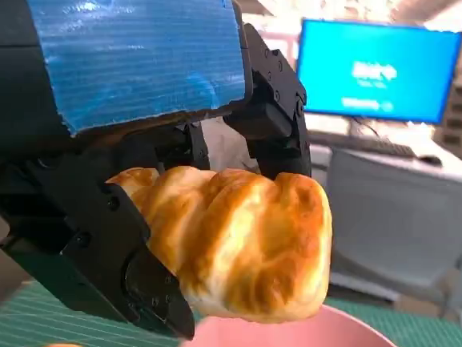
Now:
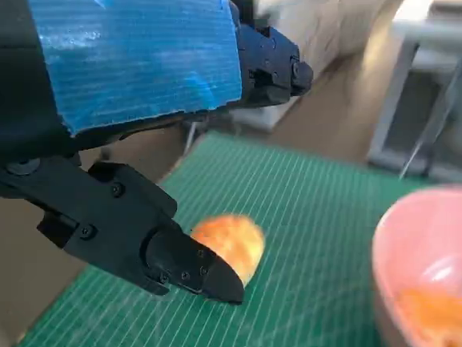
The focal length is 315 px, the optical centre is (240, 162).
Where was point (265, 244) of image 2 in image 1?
out of view
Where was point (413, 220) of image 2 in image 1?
[249, 328]
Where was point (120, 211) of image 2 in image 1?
on the gripper
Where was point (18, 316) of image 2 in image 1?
out of view
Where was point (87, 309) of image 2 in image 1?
out of view
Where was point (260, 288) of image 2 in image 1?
out of view
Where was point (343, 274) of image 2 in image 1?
out of view
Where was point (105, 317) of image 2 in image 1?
out of view
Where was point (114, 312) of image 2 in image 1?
out of view
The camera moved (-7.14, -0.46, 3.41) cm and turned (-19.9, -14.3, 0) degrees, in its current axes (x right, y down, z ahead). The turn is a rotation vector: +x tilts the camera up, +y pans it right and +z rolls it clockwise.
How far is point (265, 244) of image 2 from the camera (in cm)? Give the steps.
Same point in image 1: out of view, so can't triangulate
Estimated depth ≈ 34.8 cm
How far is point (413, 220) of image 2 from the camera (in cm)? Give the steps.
Same point in image 1: (249, 328)
Lens distortion: small
With the camera's turn undone = (249, 328) rotated by (19.9, 14.3, 0) degrees = (325, 209)
Shift in x = 325 - 413 = -88 px
Pixels from centre = 325 - 240 = 85 px
Depth = (focal length · move right - pixels from centre · move ahead) / shift = (315 · (-7.14) - 85 · 3.41) / (-88) = (-2249.1 - 289.85) / (-88) = -2538.95 / (-88) = 28.9 cm
